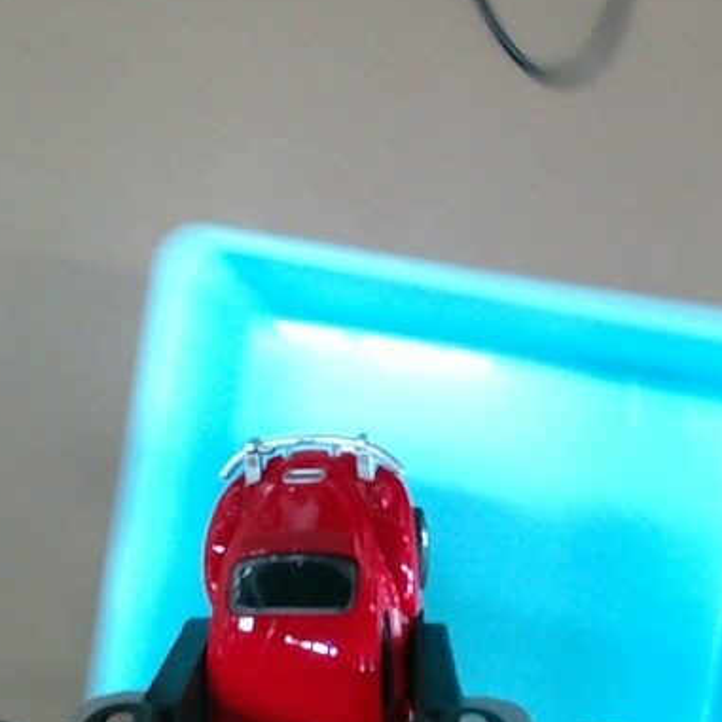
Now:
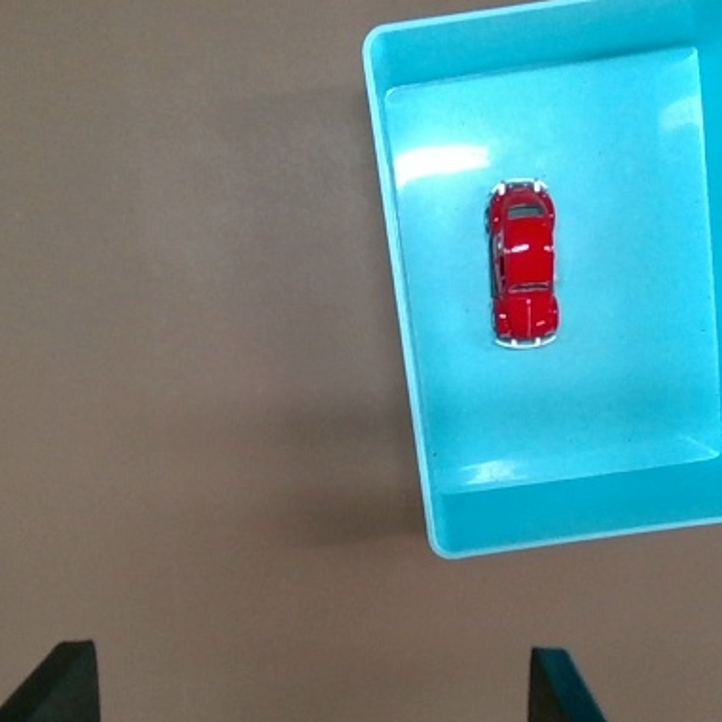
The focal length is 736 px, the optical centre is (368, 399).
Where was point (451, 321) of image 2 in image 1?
hidden
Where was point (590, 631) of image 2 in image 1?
out of view
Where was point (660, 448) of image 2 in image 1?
out of view
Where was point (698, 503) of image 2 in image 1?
out of view
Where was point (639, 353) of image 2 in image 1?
out of view
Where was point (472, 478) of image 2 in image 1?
out of view
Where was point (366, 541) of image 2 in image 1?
out of view
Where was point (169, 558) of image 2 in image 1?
out of view
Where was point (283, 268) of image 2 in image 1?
[12, 533]
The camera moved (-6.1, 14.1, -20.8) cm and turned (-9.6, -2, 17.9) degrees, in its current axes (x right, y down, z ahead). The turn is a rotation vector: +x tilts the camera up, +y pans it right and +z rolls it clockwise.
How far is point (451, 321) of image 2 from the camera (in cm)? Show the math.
Match in image 1: hidden, so can't triangulate
Depth ≈ 53.4 cm
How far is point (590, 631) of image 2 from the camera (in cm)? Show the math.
Match in image 1: out of view, so can't triangulate
Depth ≈ 56.9 cm
